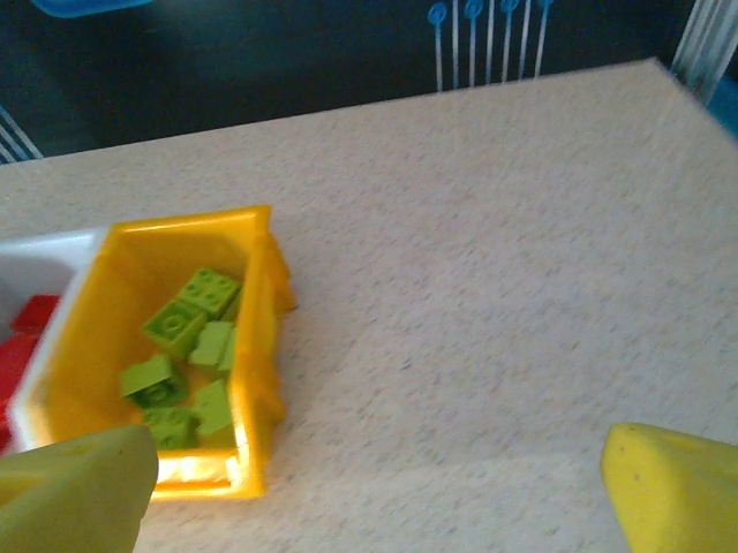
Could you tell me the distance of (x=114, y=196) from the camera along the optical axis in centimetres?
48.5

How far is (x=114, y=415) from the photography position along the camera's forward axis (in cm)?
28.4

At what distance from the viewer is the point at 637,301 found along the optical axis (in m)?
0.32

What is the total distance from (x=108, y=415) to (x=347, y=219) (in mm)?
239

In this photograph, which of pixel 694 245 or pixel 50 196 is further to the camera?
pixel 50 196

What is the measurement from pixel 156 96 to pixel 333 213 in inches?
10.87

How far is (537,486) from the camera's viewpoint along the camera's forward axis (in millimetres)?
250

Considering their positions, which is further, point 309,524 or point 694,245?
point 694,245

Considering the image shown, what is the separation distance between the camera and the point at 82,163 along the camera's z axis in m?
0.54

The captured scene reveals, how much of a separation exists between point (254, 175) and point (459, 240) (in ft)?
0.76

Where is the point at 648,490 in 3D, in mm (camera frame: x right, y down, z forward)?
(49, 37, 79)

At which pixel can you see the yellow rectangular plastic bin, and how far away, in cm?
(260, 334), 26.4 cm

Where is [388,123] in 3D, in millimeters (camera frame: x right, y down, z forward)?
(19, -174, 498)

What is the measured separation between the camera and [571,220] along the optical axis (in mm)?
371

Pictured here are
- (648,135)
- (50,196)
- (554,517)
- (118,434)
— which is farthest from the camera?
(50,196)

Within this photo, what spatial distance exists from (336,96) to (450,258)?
0.27 meters

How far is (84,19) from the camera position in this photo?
1.467ft

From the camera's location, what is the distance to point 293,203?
43.5cm
